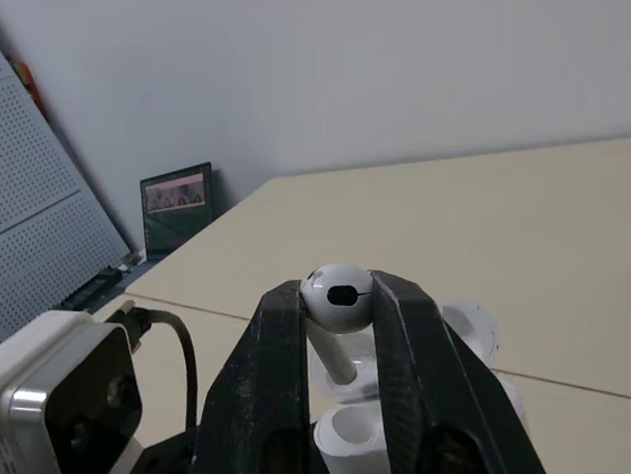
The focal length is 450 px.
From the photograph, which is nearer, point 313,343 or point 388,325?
point 388,325

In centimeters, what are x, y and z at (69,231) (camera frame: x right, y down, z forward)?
(-73.6, -1.7, 128.9)

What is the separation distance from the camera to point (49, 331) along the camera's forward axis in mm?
130

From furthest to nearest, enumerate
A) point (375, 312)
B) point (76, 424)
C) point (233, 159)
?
point (233, 159), point (76, 424), point (375, 312)

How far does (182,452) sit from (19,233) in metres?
1.322

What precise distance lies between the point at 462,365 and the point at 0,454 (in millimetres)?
120

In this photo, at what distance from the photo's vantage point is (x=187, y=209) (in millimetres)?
1033

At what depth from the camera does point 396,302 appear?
0.261 ft

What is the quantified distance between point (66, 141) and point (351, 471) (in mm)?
1430

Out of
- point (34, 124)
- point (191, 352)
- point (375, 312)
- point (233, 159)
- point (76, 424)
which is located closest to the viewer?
point (375, 312)

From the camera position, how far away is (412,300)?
8.0 centimetres

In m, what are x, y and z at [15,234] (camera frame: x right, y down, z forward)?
(-0.842, -0.007, 1.196)

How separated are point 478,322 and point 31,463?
0.119m

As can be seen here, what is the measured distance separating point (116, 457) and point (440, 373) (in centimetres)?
12.3

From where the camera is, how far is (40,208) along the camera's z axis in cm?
123.4

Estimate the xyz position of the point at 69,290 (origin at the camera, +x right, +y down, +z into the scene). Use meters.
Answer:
(-0.747, 0.162, 1.302)

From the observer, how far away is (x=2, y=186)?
1166 millimetres

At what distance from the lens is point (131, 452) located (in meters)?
0.149

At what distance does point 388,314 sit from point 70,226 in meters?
1.421

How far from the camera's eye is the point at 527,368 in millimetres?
297

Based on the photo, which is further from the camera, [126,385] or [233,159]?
[233,159]

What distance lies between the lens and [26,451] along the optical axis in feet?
0.358

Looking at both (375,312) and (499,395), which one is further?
(375,312)
